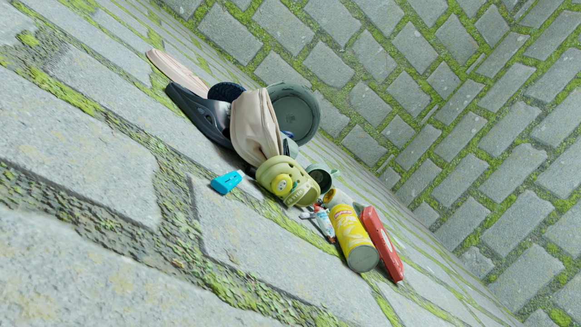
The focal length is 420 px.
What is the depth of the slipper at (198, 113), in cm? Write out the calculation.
Opposite edges: (166, 86), (233, 150)
Actual span across the line of sight ≈ 22.3 cm
Span in the image = √((233 − 166)² + (150 − 86)²) = 93 px
Depth = focal length × actual span ÷ span in the image = 420 × 22.3 ÷ 93 = 100.7 cm
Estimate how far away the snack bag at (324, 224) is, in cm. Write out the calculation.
Opposite edges: (315, 202), (335, 242)
Actual span across the line of sight ≈ 10.3 cm
Span in the image = √((335 − 315)² + (242 − 202)²) = 45 px
Depth = focal length × actual span ÷ span in the image = 420 × 10.3 ÷ 45 = 96.1 cm
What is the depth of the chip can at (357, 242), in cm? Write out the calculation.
Opposite edges: (335, 205), (368, 271)
Actual span across the line of sight ≈ 17.4 cm
Span in the image = √((368 − 335)² + (271 − 205)²) = 74 px
Depth = focal length × actual span ÷ span in the image = 420 × 17.4 ÷ 74 = 98.8 cm
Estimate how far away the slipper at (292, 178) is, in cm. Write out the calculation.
Opposite edges: (265, 160), (315, 201)
Actual span across the line of sight ≈ 14.5 cm
Span in the image = √((315 − 265)² + (201 − 160)²) = 65 px
Depth = focal length × actual span ÷ span in the image = 420 × 14.5 ÷ 65 = 93.7 cm
